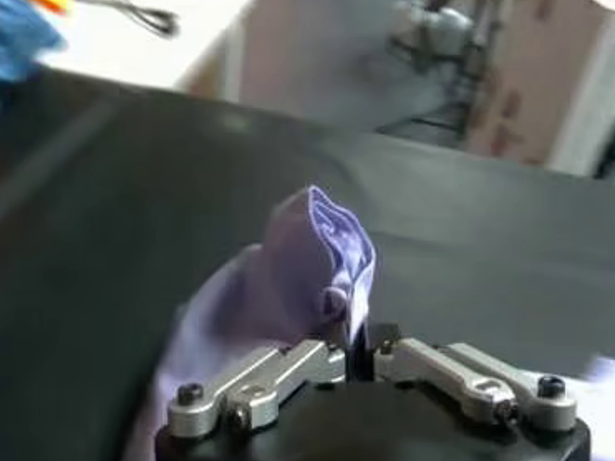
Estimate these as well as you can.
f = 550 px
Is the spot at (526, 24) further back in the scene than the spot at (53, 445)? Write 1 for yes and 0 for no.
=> 1
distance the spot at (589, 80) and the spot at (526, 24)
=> 0.49 metres
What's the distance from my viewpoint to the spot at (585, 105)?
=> 1.25 metres
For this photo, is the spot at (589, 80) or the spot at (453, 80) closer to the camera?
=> the spot at (589, 80)
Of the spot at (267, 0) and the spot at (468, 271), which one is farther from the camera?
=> the spot at (267, 0)
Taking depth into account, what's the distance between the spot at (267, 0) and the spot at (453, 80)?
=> 1.85 metres
